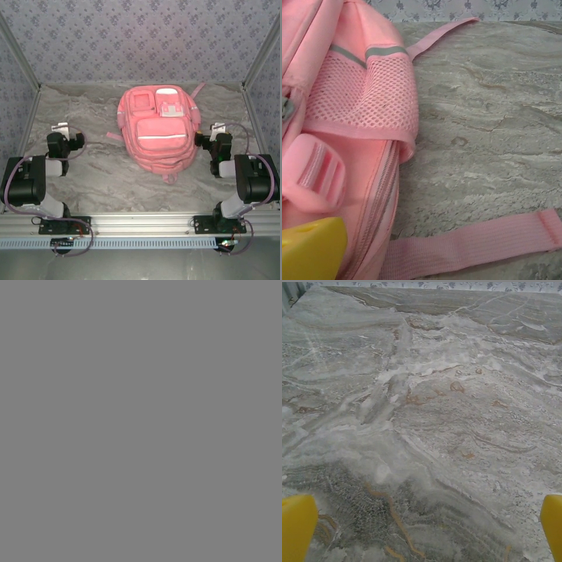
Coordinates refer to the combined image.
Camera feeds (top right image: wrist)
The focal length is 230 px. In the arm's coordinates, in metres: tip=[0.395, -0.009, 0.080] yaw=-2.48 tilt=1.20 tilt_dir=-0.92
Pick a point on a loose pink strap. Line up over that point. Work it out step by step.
Loose pink strap: pixel (473, 243)
Where the gripper would land: (458, 268)
Offset right in the image: about 0.011 m
Offset up in the image: about 0.016 m
Image right, in the arm's axes = (cos(yaw), sin(yaw)) = (cos(-2.48), sin(-2.48)) = (-0.789, -0.614)
Image up, in the arm's axes = (-sin(yaw), cos(yaw)) = (0.614, -0.789)
Move = offset right * image right + offset up * image up = 0.011 * (-0.789, -0.614) + 0.016 * (0.614, -0.789) = (0.001, -0.019) m
Goal = tip + move = (0.395, -0.009) + (0.001, -0.019) = (0.396, -0.028) m
Length of the move = sqrt(0.001^2 + (-0.019)^2) = 0.019 m
Already lined up (within 0.02 m)? 0.019 < 0.02, so yes
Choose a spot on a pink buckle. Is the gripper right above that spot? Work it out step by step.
Pink buckle: pixel (313, 174)
Where the gripper would land: (458, 268)
Offset right in the image: about -0.068 m
Offset up in the image: about 0.024 m
Image right, in the arm's axes = (cos(yaw), sin(yaw)) = (cos(-2.48), sin(-2.48)) = (-0.789, -0.614)
Image up, in the arm's axes = (-sin(yaw), cos(yaw)) = (0.614, -0.789)
Move = offset right * image right + offset up * image up = -0.068 * (-0.789, -0.614) + 0.024 * (0.614, -0.789) = (0.068, 0.023) m
Goal = tip + move = (0.395, -0.009) + (0.068, 0.023) = (0.463, 0.014) m
Length of the move = sqrt(0.068^2 + 0.023^2) = 0.072 m
Lined up (within 0.02 m)? 0.072 >= 0.02, so no
